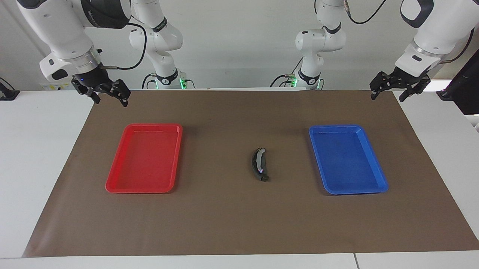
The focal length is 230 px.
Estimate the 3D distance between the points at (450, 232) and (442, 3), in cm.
80.1
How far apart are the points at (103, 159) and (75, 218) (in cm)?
24.7
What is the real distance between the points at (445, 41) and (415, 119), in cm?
76.5
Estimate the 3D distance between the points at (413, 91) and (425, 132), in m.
0.567
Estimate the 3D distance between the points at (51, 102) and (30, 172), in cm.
40.4
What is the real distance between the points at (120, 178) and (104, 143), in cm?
20.7
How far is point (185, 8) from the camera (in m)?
1.487
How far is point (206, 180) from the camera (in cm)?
94.2
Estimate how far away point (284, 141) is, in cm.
106.1
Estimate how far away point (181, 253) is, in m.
0.782
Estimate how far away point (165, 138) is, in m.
1.052
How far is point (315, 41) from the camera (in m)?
1.111
